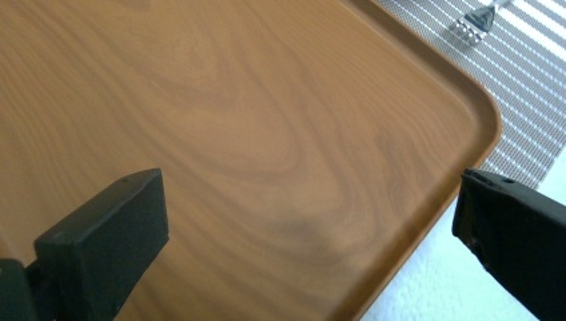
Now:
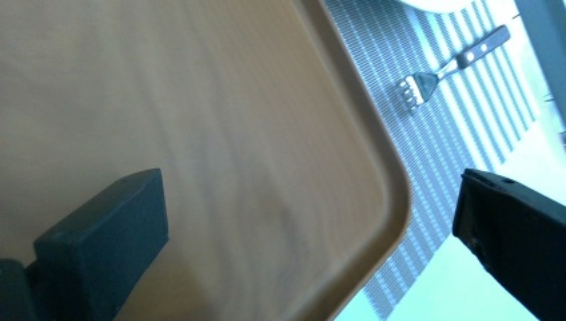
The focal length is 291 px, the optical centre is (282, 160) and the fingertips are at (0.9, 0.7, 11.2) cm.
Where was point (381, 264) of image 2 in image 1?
[480, 162]
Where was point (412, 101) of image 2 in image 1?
[473, 36]
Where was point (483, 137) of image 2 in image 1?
out of view
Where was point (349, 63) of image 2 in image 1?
[396, 24]
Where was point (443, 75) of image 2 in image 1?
[500, 5]
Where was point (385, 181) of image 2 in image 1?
[464, 101]
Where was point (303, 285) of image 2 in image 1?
[412, 192]
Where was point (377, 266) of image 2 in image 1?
[476, 165]
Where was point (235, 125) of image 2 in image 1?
[321, 87]
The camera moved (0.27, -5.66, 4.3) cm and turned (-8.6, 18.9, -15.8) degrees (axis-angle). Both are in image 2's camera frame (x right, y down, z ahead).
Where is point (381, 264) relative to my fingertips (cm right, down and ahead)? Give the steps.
Same point in image 1: (480, 162)
Lens distortion: small
Without the rotation = (480, 162) rotated by (8.6, -18.9, 15.8) degrees = (361, 155)
Shift in y = 155 - 264 = -109 px
Pixels from centre = 155 - 160 = -5 px
Depth = (focal length * move down - pixels from centre * move ahead) / shift = (291 * (-5.66) - (-5) * 4.3) / (-109) = (-1647.06 - (-21.5)) / (-109) = -1625.56 / (-109) = 14.9 cm
Right of the camera = (x - centre x) * depth / focal length = (381 - 282) * 14.9 / 291 = 5.1 cm
Down from the camera = (y - centre y) * depth / focal length = (264 - 160) * 14.9 / 291 = 5.3 cm
Offset = (right, down, depth) - fingertips = (5.1, 5.3, 14.9) - (0.9, 0.7, 11.2) = (4.2, 4.6, 3.7) cm
If I closed now, would that point be between the fingertips? no
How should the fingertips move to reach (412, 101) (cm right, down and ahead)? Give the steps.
Same point in image 1: (473, 36)
Lens distortion: small
Without the rotation = (473, 36) rotated by (8.6, -18.9, 15.8) degrees = (392, 46)
Shift in y = 46 - 101 = -55 px
Pixels from centre = 46 - 160 = -114 px
Depth = (focal length * move down - pixels from centre * move ahead) / shift = (291 * (-5.66) - (-114) * 4.3) / (-55) = (-1647.06 - (-490.2)) / (-55) = -1156.86 / (-55) = 21.0 cm
Right of the camera = (x - centre x) * depth / focal length = (412 - 282) * 21.0 / 291 = 9.4 cm
Down from the camera = (y - centre y) * depth / focal length = (101 - 160) * 21.0 / 291 = -4.3 cm
Offset = (right, down, depth) - fingertips = (9.4, -4.3, 21.0) - (0.9, 0.7, 11.2) = (8.5, -5.0, 9.8) cm
If I closed now, would that point be between the fingertips? no
